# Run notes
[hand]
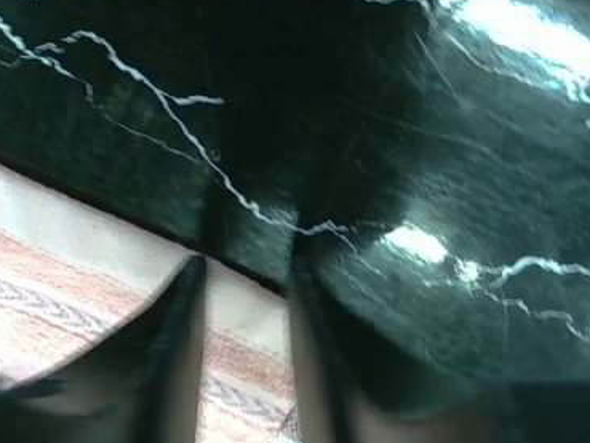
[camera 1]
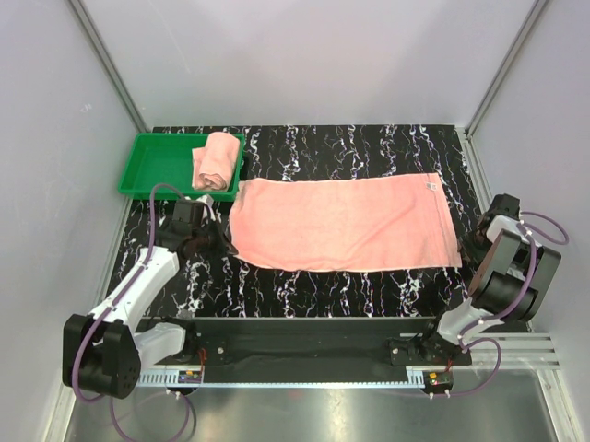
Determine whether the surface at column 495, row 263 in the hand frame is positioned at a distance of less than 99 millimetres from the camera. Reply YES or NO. NO
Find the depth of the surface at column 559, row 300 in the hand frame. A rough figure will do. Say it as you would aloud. one hundred fifty-one millimetres
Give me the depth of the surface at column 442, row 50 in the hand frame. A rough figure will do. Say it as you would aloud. one hundred twenty millimetres
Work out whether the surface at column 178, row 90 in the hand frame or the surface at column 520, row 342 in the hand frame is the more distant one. the surface at column 520, row 342 in the hand frame
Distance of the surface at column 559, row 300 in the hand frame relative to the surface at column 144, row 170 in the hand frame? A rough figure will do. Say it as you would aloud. one hundred one millimetres
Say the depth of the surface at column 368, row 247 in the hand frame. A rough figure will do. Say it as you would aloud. one hundred forty-seven millimetres
